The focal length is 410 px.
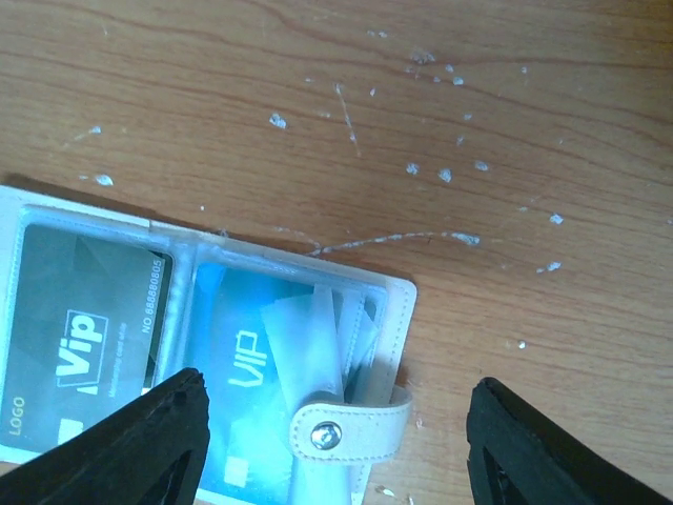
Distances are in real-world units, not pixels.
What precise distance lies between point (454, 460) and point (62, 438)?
15.1cm

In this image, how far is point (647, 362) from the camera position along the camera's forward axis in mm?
159

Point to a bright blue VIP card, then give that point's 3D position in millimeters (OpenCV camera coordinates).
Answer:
(247,389), at (-32, 50, 148)

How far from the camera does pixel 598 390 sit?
0.160m

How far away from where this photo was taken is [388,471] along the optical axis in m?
0.164

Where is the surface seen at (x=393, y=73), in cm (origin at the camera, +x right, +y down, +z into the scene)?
(2.1, -6.4, 14.8)

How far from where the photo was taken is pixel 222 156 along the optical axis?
0.494ft

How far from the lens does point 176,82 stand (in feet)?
0.485

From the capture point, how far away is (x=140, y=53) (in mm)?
147

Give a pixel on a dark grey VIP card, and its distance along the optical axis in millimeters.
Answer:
(89, 337), 148 millimeters

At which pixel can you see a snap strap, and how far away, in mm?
(352, 429), 135 mm

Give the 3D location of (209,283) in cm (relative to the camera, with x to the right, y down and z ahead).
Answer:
(-4.5, 1.2, 14.6)

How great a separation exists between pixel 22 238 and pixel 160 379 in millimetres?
70

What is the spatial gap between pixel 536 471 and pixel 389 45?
0.448ft

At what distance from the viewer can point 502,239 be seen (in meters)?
0.154

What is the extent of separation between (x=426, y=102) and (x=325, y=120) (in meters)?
0.037

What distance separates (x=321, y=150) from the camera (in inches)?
5.93
